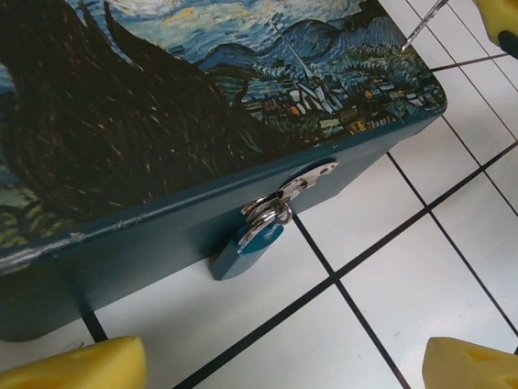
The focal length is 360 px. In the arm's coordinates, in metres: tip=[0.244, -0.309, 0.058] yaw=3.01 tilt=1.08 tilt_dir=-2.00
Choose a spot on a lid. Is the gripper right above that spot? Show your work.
Lid: pixel (171, 92)
Going straight down, the gripper lands at: (219, 378)
Gap right in the image ≈ -0.044 m
Gap up in the image ≈ 0.048 m
Image right, in the arm's axes = (cos(yaw), sin(yaw)) = (cos(3.01), sin(3.01)) = (-0.991, 0.131)
Image up, in the arm's axes = (-sin(yaw), cos(yaw)) = (-0.131, -0.991)
Move = gap right · image right + gap up · image up = -0.044 · (-0.991, 0.131) + 0.048 · (-0.131, -0.991) = (0.037, -0.053) m
New position = tip + move = (0.244, -0.309) + (0.037, -0.053) = (0.281, -0.362) m
Distance to move = √(0.037² + (-0.053)²) = 0.065 m
Lined up (within 0.02 m)? 0.065 ≥ 0.02, so no
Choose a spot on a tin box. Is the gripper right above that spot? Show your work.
Tin box: pixel (153, 250)
Going straight down, the gripper lands at: (219, 378)
Gap right in the image ≈ -0.037 m
Gap up in the image ≈ 0.025 m
Image right, in the arm's axes = (cos(yaw), sin(yaw)) = (cos(3.01), sin(3.01)) = (-0.991, 0.131)
Image up, in the arm's axes = (-sin(yaw), cos(yaw)) = (-0.131, -0.991)
Move = gap right · image right + gap up · image up = -0.037 · (-0.991, 0.131) + 0.025 · (-0.131, -0.991) = (0.033, -0.030) m
New position = tip + move = (0.244, -0.309) + (0.033, -0.030) = (0.277, -0.339) m
Distance to move = √(0.033² + (-0.030)²) = 0.045 m
Lined up (within 0.02 m)? 0.045 ≥ 0.02, so no
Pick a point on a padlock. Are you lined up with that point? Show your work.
Padlock: pixel (249, 250)
Going straight down, the gripper lands at: (219, 378)
Gap right in the image ≈ -0.002 m
Gap up in the image ≈ 0.039 m
Image right, in the arm's axes = (cos(yaw), sin(yaw)) = (cos(3.01), sin(3.01)) = (-0.991, 0.131)
Image up, in the arm's axes = (-sin(yaw), cos(yaw)) = (-0.131, -0.991)
Move = gap right · image right + gap up · image up = -0.002 · (-0.991, 0.131) + 0.039 · (-0.131, -0.991) = (-0.003, -0.039) m
New position = tip + move = (0.244, -0.309) + (-0.003, -0.039) = (0.241, -0.348) m
Distance to move = √((-0.003)² + (-0.039)²) = 0.039 m
Lined up (within 0.02 m)? 0.039 ≥ 0.02, so no
